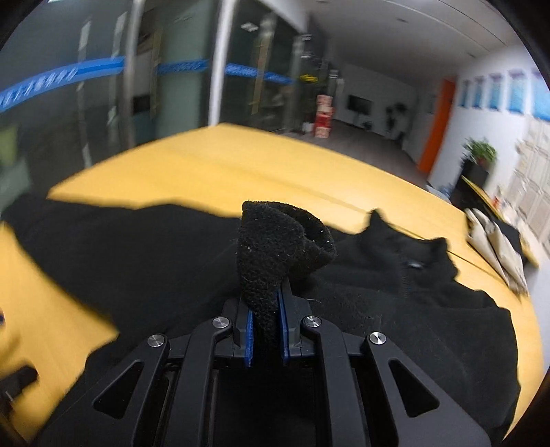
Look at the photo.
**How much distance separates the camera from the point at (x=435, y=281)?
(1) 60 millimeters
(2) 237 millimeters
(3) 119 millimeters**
2

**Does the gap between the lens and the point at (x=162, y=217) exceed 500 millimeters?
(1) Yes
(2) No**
2

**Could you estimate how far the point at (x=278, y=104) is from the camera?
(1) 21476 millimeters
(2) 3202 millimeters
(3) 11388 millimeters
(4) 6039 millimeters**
2

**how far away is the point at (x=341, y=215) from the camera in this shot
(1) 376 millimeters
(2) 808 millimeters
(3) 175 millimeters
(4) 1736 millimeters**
1

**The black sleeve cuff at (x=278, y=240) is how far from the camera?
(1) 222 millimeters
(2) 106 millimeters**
2

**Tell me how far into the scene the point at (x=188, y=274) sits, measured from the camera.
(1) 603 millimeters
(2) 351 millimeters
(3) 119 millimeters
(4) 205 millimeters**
4

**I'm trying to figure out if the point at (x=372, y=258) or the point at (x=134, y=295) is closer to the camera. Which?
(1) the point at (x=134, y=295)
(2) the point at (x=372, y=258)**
1

